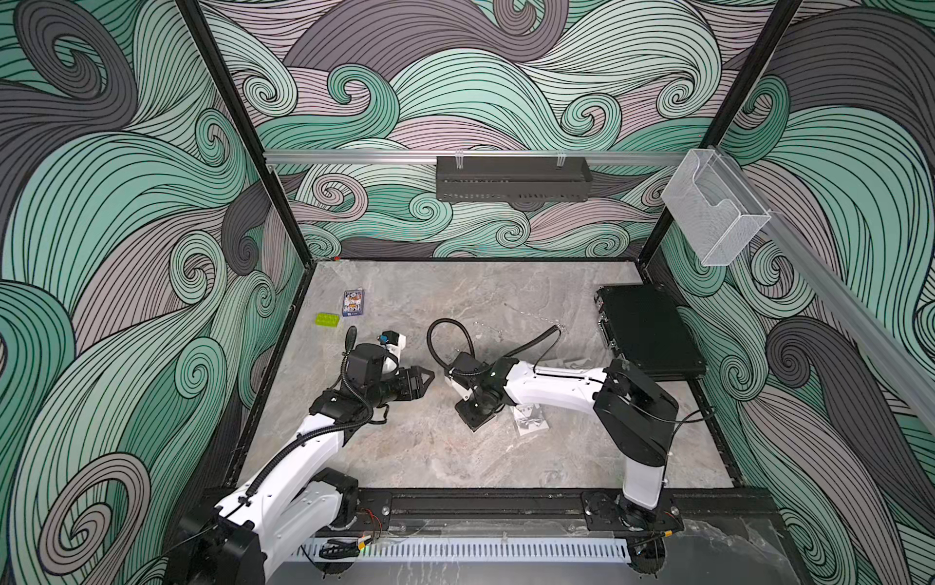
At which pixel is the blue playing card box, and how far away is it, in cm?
(353, 300), 110.4 cm
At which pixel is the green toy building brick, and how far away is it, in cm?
(330, 321), 105.5 cm
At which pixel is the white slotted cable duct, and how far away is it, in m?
(560, 547), 0.714 m
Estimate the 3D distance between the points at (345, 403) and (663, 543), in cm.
69.5
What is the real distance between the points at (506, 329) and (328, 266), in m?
0.648
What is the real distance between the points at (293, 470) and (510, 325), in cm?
71.4
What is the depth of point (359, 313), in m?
1.075
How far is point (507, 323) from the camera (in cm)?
107.3
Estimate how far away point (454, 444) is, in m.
0.842
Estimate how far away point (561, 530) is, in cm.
72.5
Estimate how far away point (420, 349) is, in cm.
101.2
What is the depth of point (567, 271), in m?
1.204
